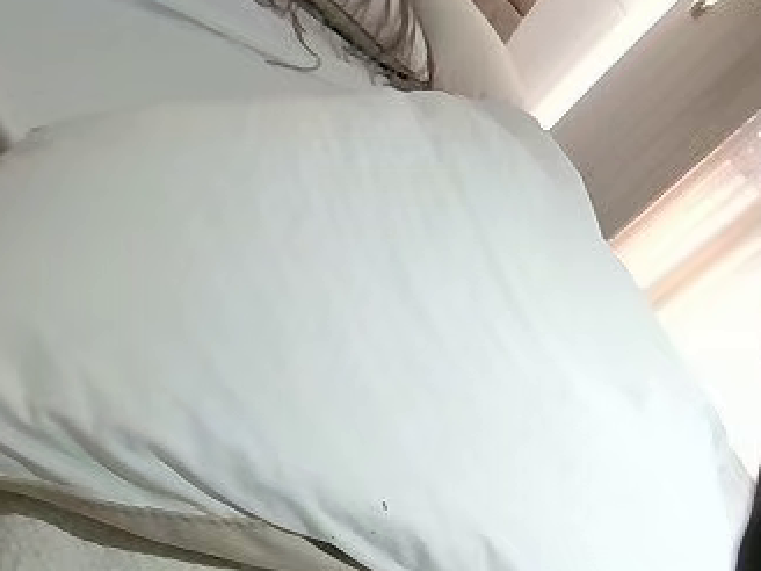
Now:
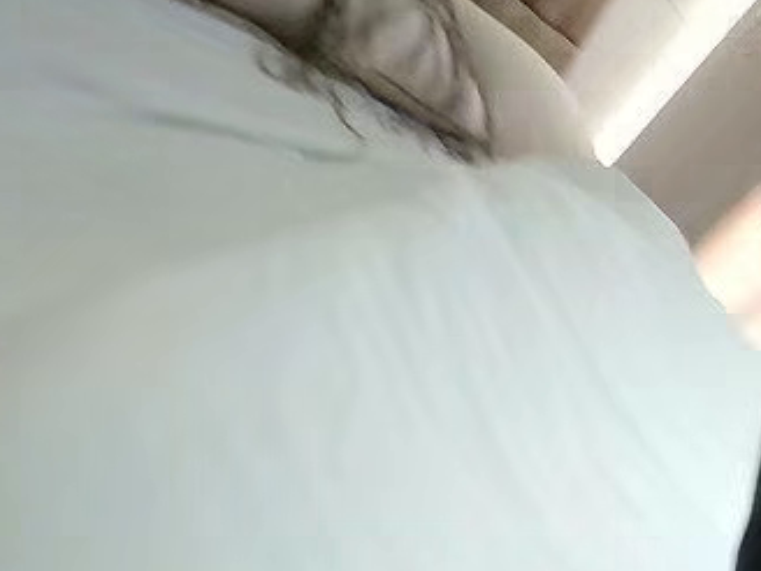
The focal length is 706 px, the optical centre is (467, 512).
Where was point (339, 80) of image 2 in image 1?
[299, 3]
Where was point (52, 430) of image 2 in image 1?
[103, 184]
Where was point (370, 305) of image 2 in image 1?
[321, 159]
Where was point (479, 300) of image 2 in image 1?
[405, 180]
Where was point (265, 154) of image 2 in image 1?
[236, 51]
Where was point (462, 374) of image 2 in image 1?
[387, 224]
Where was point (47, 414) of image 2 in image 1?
[99, 174]
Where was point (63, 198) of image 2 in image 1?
[82, 50]
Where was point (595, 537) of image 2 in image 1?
[475, 350]
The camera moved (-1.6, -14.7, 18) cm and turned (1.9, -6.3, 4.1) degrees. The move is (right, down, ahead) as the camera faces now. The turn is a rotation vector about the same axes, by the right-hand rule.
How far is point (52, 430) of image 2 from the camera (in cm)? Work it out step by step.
Match in image 1: (103, 184)
Lens distortion: small
Corrected for the turn = (103, 184) rotated by (-1.9, 6.3, -4.1) degrees = (181, 250)
Disparity in y = 250 - 430 = -180 px
Pixels from centre = 250 - 512 = -262 px
Depth = (focal length · move down - pixels from centre · move ahead) / disparity = (706 · (-14.7) - (-262) · 18) / (-180) = (-10378.2 - (-4716)) / (-180) = -5662.2 / (-180) = 31.5 cm
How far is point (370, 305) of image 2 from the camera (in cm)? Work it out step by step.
Match in image 1: (321, 159)
Lens distortion: small
Corrected for the turn = (321, 159) rotated by (-1.9, 6.3, -4.1) degrees = (379, 202)
Disparity in y = 202 - 305 = -103 px
Pixels from centre = 202 - 512 = -310 px
Depth = (focal length · move down - pixels from centre · move ahead) / disparity = (706 · (-14.7) - (-310) · 18) / (-103) = (-10378.2 - (-5580)) / (-103) = -4798.2 / (-103) = 46.6 cm
